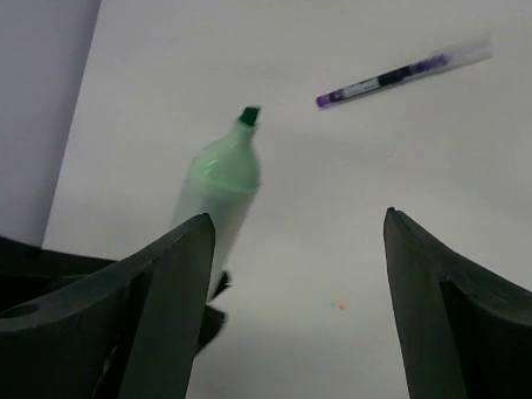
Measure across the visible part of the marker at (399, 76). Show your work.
Actual size ≈ 13.6 cm
Endpoints: (317, 104), (490, 46)
Size in the image = √((490 - 317)² + (104 - 46)²) = 182 px
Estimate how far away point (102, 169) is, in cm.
57.5
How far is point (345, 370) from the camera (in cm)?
32.3
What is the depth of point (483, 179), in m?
0.287
